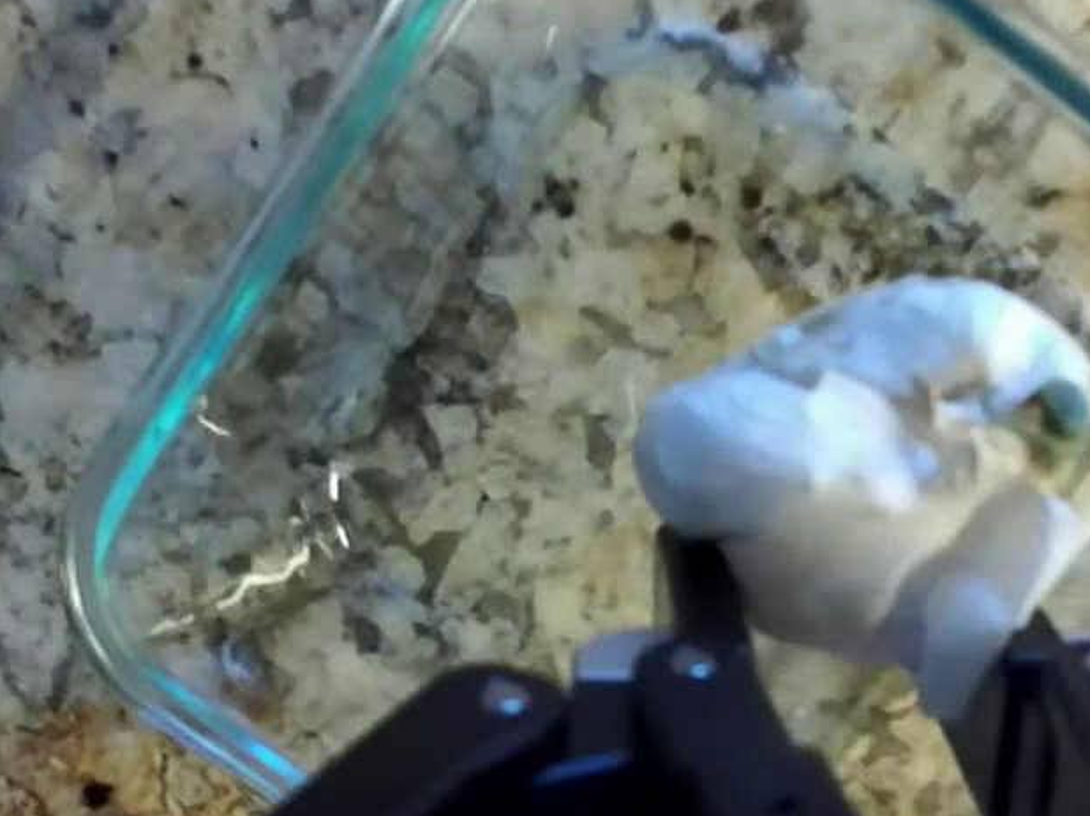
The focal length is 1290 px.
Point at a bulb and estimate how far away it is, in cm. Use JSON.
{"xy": [854, 455], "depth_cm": 15.1}
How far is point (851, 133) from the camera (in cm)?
23.9
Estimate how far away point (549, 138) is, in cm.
24.1
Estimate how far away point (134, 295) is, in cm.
25.5
